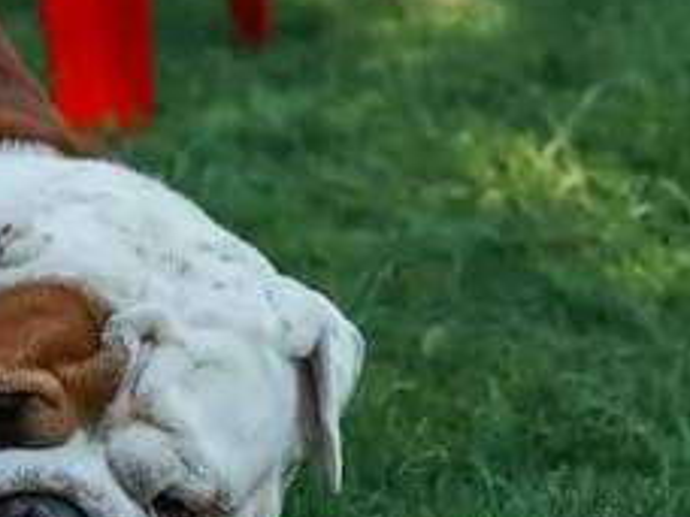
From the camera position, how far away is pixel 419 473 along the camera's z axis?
399 centimetres

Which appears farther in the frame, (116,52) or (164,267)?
(116,52)

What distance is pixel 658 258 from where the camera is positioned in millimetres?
5078

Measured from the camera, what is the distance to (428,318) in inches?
188

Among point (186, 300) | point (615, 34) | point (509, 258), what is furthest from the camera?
point (615, 34)

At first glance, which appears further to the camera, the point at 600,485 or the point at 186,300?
the point at 600,485

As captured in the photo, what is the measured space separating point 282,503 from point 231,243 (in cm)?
51

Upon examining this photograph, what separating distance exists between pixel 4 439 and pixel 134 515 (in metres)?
0.17

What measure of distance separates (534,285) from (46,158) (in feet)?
5.20

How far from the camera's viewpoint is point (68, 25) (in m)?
5.78

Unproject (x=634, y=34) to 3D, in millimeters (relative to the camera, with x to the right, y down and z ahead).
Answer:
(669, -520, 6429)

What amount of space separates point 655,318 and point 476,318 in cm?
31

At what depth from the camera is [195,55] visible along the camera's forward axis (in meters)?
6.45

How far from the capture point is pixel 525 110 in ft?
19.5

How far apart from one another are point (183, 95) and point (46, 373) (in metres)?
3.16

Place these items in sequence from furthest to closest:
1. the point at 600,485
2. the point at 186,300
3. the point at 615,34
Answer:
the point at 615,34, the point at 600,485, the point at 186,300

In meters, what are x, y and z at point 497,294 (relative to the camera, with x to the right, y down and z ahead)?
(0.27, 0.07, 4.94)

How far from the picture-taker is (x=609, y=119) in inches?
231

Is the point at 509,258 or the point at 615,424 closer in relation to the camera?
the point at 615,424

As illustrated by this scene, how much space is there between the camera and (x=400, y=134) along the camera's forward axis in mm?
5794

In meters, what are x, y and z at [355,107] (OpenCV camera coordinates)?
(0.02, -0.33, 5.94)

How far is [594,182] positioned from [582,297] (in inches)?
26.5

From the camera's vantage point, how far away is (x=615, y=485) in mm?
3969
